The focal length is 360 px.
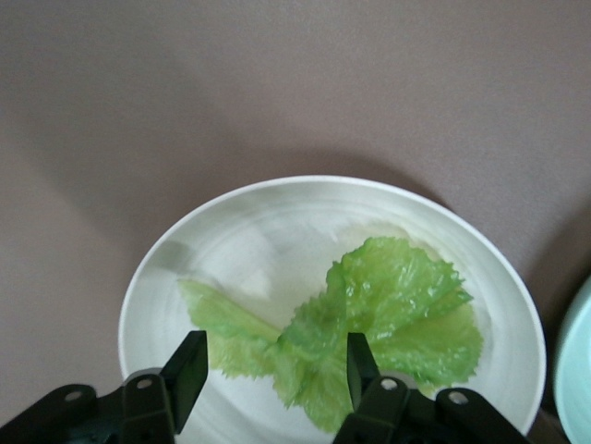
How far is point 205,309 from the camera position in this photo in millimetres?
204

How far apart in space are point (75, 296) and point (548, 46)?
0.968 feet

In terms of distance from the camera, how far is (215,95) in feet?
0.60

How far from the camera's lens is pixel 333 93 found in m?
0.17

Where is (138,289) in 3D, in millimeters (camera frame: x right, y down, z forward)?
(-84, 33, 186)

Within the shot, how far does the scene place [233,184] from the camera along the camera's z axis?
0.20m

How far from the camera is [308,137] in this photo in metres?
0.18

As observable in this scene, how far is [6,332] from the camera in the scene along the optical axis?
0.809 feet

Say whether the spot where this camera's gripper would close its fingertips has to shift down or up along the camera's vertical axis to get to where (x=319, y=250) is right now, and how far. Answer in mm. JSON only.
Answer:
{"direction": "up", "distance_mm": 49}

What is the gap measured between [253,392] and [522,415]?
153 millimetres

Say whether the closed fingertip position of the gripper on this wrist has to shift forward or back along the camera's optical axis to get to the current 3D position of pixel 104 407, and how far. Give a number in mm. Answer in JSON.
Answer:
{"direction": "back", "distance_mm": 57}

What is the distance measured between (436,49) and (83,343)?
27.7cm

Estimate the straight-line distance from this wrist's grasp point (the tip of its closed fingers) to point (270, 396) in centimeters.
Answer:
8.3

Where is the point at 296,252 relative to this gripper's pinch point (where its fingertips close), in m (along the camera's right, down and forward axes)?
(0.009, -0.048, 0.032)

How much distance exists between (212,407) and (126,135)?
0.17m

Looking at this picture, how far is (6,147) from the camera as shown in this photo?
0.20 metres

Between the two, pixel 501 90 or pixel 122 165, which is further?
pixel 122 165

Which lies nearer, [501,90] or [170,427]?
[170,427]

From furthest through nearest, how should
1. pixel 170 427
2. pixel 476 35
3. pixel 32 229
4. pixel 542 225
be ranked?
pixel 32 229
pixel 542 225
pixel 476 35
pixel 170 427

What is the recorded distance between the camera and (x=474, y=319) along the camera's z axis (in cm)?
19.0

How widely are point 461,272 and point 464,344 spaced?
0.132 feet

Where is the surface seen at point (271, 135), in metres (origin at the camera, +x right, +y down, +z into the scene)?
(-0.014, -0.047, 0.185)

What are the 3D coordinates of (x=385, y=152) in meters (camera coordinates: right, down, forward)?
(0.044, -0.037, 0.181)

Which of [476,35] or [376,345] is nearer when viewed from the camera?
[476,35]

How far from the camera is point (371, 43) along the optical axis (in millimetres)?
166

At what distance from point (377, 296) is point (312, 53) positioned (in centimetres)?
12.4

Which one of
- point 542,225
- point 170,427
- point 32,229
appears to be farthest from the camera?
point 32,229
